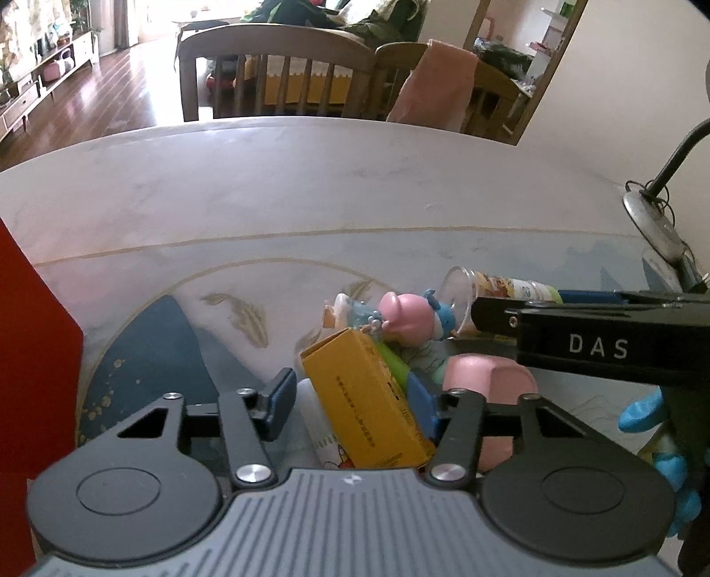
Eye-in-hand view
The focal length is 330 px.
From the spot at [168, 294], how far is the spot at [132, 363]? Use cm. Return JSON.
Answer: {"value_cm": 5.1}
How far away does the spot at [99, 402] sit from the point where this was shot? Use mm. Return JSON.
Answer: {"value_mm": 143}
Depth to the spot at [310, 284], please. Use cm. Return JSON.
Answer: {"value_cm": 21.6}
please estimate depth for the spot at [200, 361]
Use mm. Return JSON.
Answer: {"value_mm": 172}
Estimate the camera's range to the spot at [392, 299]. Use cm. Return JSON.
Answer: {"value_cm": 18.4}
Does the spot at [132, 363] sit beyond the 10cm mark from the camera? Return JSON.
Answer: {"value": true}
